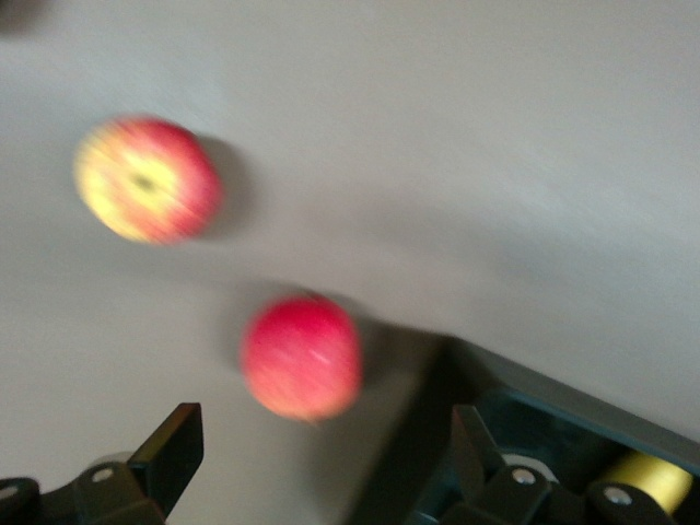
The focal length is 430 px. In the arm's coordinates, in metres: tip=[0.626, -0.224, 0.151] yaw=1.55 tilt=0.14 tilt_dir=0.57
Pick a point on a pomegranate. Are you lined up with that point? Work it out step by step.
Pomegranate: at (301, 357)
Where the gripper would land: (323, 342)
Error right in the image ≈ -0.014 m
Error up in the image ≈ -0.006 m
Image right, in the arm's axes = (cos(yaw), sin(yaw)) = (cos(1.55), sin(1.55)) = (0.021, 1.000)
Image up, in the arm's axes = (-sin(yaw), cos(yaw)) = (-1.000, 0.021)
Move = error right · image right + error up · image up = -0.014 · (0.021, 1.000) + (-0.006) · (-1.000, 0.021) = (0.006, -0.014) m
Goal = tip + move = (0.626, -0.224) + (0.006, -0.014) = (0.632, -0.238) m
Distance to move = √(0.006² + (-0.014)²) = 0.015 m
Lined up (within 0.02 m)? 0.015 < 0.02, so yes
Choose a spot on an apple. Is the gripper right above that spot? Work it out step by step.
Apple: at (148, 181)
Where the gripper would land: (323, 342)
Error right in the image ≈ -0.092 m
Error up in the image ≈ 0.095 m
Image right, in the arm's axes = (cos(yaw), sin(yaw)) = (cos(1.55), sin(1.55)) = (0.021, 1.000)
Image up, in the arm's axes = (-sin(yaw), cos(yaw)) = (-1.000, 0.021)
Move = error right · image right + error up · image up = -0.092 · (0.021, 1.000) + 0.095 · (-1.000, 0.021) = (-0.097, -0.090) m
Goal = tip + move = (0.626, -0.224) + (-0.097, -0.090) = (0.529, -0.314) m
Distance to move = √((-0.097)² + (-0.090)²) = 0.132 m
Lined up (within 0.02 m)? 0.132 ≥ 0.02, so no
